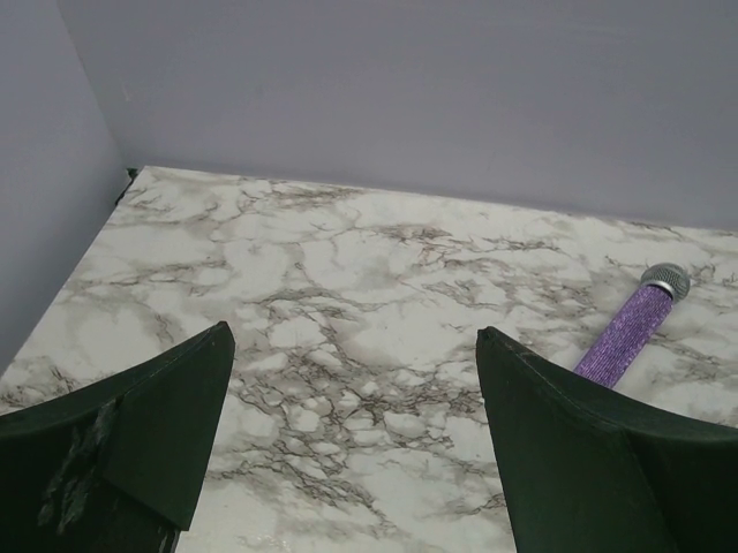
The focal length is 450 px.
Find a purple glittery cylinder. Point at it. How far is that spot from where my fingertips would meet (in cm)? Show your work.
Where the fingertips would meet: at (352, 338), depth ~ 14.9 cm
Purple glittery cylinder: at (644, 311), depth ~ 48.4 cm
Ahead = object depth - fingertip depth = 48.4 - 14.9 = 33.5 cm
Right of the fingertips ~ 30.0 cm
Down from the fingertips ~ 1.3 cm
Total distance = sqrt(ahead**2 + right**2 + down**2) = sqrt(33.5**2 + 30.0**2 + 1.3**2) = 45.0 cm
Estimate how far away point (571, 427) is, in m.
0.080
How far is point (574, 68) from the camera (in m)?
0.503
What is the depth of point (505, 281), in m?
0.548
